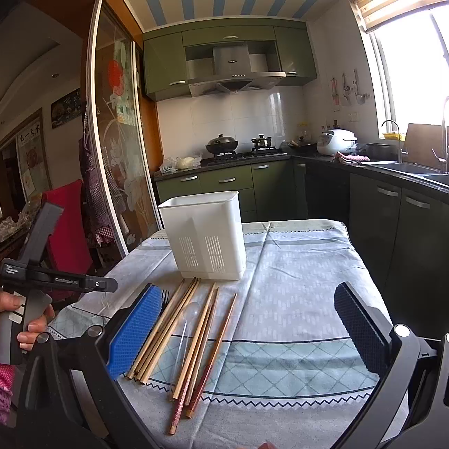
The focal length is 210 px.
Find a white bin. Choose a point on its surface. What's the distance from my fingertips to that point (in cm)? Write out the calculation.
Where the fingertips would meet: pixel (247, 286), depth ≈ 12.9 cm
White bin: pixel (203, 229), depth ≈ 35.4 cm
Ahead = object depth - fingertip depth = 35.4 - 12.9 = 22.5 cm
Right of the fingertips ≈ -7.1 cm
Down from the fingertips ≈ -3.3 cm
Straight-line distance = √(ahead² + right² + down²) = √(22.5² + (-7.1)² + (-3.3)²) = 23.8 cm
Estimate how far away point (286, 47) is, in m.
1.564
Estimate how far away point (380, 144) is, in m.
1.200
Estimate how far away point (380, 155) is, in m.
1.203
